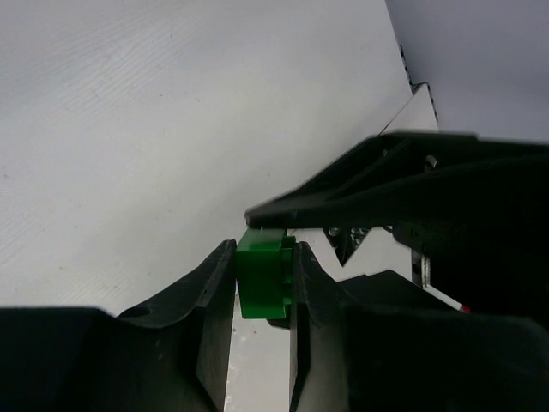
From where the picture was taken, the point at (62, 223) is about 303 mm away.
Looking at the point at (386, 251) and the point at (335, 241), what sits nearer the lens is the point at (335, 241).
From the look of it, the point at (366, 28) is 536 mm from the camera.
